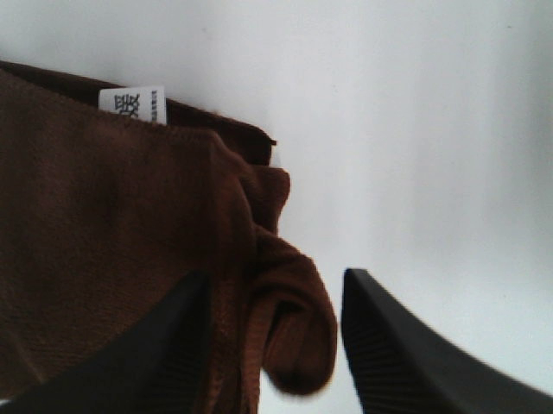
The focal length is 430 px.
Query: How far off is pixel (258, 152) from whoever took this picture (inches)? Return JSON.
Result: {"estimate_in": 8.8}
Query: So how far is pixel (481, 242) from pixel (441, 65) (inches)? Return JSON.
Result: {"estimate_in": 5.2}
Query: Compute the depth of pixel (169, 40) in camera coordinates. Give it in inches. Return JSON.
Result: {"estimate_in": 8.2}
